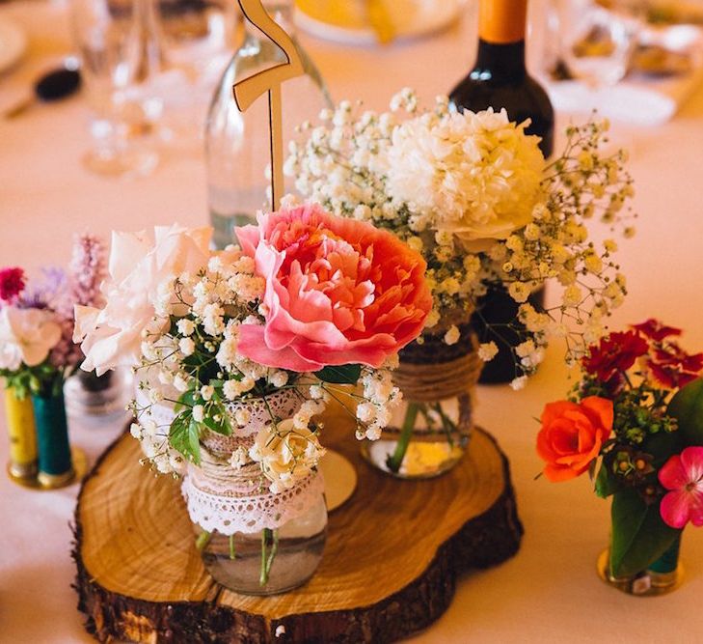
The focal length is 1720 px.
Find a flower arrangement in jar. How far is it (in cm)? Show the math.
Pixel: (471, 245)
Edges: (439, 98), (459, 457)
Size in the image = √((459 - 439)² + (457 - 98)²) = 360 px
Real size ≈ 21.4 cm
Distance from the camera = focal length × real size / size in the image = 1720 × 21.4 / 360 = 102.2 cm
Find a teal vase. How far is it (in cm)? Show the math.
Pixel: (52, 440)
Edges: (48, 396), (57, 487)
Size in the image = √((57 - 48)² + (487 - 396)²) = 91 px
Real size ≈ 6.0 cm
Distance from the camera = focal length × real size / size in the image = 1720 × 6.0 / 91 = 113.4 cm
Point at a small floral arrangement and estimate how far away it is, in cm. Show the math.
Pixel: (258, 331)
Edges: (85, 363), (429, 305)
Size in the image = √((429 - 85)² + (363 - 305)²) = 349 px
Real size ≈ 18.8 cm
Distance from the camera = focal length × real size / size in the image = 1720 × 18.8 / 349 = 92.7 cm
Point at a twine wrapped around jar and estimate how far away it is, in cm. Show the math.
Pixel: (439, 368)
Edges: (395, 383), (477, 353)
Size in the image = √((477 - 395)² + (383 - 353)²) = 87 px
Real size ≈ 5.5 cm
Distance from the camera = focal length × real size / size in the image = 1720 × 5.5 / 87 = 108.7 cm
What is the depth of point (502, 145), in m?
0.992
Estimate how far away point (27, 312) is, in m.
1.072
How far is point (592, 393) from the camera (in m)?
1.013
